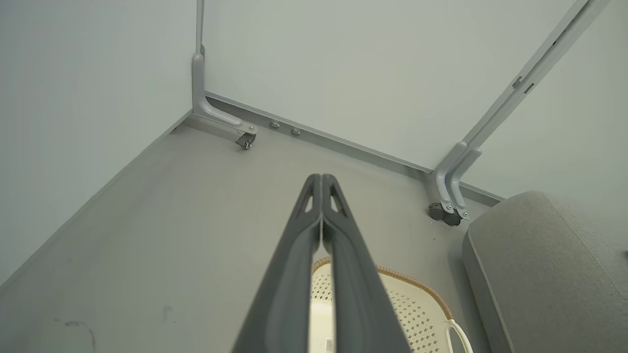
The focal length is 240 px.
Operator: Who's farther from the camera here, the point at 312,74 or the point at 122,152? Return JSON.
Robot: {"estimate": "point at 312,74"}
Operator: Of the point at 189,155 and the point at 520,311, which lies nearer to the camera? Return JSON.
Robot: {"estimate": "point at 520,311"}
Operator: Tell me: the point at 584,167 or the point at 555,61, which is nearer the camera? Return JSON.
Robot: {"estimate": "point at 555,61"}
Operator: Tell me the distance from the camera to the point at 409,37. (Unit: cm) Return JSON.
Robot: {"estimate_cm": 67.6}
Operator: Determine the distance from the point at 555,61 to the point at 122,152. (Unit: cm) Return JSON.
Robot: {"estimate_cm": 114.8}
